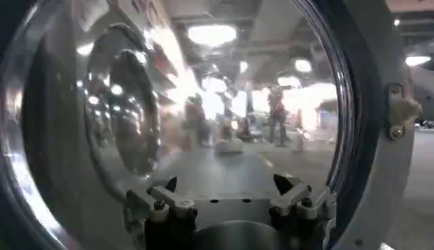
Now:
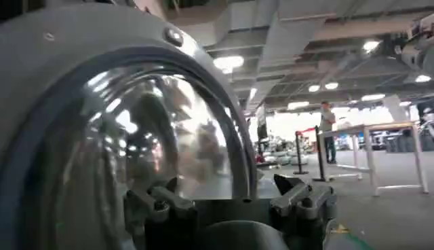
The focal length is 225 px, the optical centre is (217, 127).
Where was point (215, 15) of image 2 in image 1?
out of view
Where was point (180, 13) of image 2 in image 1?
out of view
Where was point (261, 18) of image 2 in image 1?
out of view
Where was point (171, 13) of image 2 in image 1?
out of view
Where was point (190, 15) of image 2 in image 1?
out of view
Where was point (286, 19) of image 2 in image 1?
out of view
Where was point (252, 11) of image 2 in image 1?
out of view
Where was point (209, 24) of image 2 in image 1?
out of view
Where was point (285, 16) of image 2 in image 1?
out of view
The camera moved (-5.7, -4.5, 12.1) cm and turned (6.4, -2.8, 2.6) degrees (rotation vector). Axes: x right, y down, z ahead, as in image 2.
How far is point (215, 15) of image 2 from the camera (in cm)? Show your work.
Same point in image 1: out of view, so can't triangulate
Depth ≈ 483.5 cm
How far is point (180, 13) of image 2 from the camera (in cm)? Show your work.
Same point in image 1: out of view, so can't triangulate
Depth ≈ 492.0 cm
